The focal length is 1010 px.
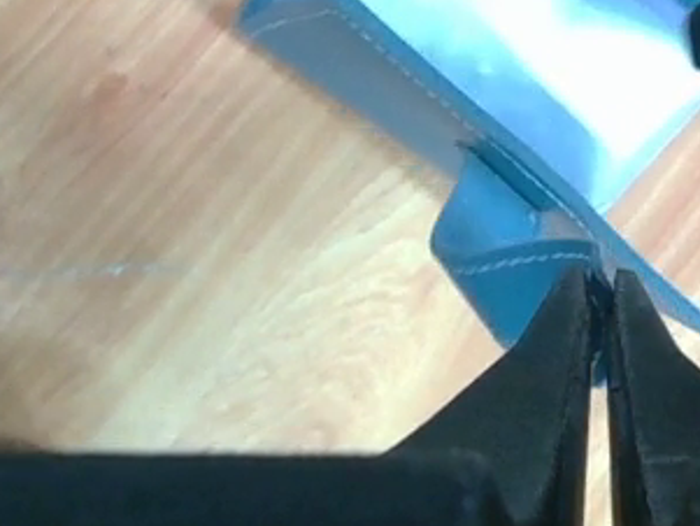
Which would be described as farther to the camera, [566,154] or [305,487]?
[566,154]

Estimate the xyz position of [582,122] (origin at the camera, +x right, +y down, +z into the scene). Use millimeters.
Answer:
(59, -36, 253)

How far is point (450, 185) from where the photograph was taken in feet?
0.868

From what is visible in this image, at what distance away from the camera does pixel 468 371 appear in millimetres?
280

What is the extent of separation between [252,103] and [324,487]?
222mm

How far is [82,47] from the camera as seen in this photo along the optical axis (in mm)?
242

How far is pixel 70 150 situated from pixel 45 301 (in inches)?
1.40

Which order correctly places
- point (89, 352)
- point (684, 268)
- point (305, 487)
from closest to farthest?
1. point (305, 487)
2. point (89, 352)
3. point (684, 268)

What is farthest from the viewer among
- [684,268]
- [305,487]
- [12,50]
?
[684,268]

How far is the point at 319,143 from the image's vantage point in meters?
0.256

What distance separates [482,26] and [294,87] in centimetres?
4.8

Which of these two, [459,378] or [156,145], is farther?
[459,378]

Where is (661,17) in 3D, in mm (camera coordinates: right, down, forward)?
(80, -64, 250)

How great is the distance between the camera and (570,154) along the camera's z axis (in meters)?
0.255

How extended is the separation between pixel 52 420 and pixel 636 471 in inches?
8.26

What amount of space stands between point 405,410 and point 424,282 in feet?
0.117

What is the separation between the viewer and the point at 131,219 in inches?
10.01

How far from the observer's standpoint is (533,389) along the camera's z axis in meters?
0.095

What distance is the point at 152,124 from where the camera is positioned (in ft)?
0.817

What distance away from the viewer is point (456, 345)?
27.7 cm

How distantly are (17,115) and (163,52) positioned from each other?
0.034m

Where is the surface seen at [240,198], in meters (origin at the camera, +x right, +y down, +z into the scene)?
(-0.025, -0.016, 0.257)

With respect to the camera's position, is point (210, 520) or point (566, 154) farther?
point (566, 154)
